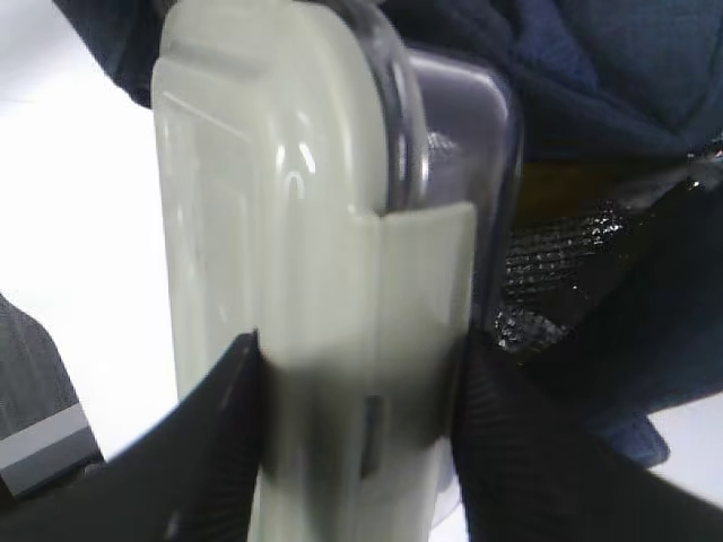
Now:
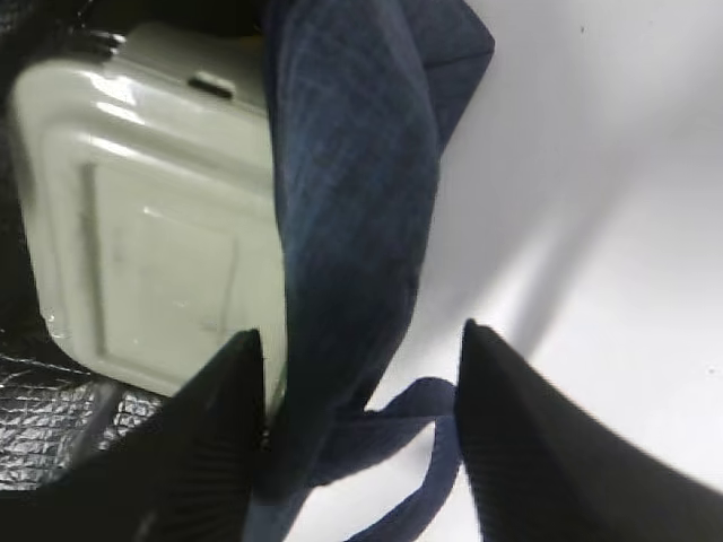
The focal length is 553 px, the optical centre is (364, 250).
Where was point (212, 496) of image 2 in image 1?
on the gripper
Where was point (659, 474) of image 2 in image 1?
on the gripper
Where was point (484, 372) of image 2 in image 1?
on the gripper
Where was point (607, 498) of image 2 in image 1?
on the gripper
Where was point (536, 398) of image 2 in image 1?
on the gripper
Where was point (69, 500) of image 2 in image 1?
on the gripper
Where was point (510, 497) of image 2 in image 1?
on the gripper
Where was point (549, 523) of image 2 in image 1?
on the gripper
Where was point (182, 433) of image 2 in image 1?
on the gripper
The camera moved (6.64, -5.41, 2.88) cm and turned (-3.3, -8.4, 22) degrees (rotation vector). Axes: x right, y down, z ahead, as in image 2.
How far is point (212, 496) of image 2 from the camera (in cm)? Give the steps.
Match in image 1: it moves with the camera, so can't triangulate
Depth ≈ 8.5 cm
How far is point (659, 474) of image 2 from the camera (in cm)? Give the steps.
Match in image 1: it moves with the camera, so can't triangulate
Depth ≈ 6.9 cm
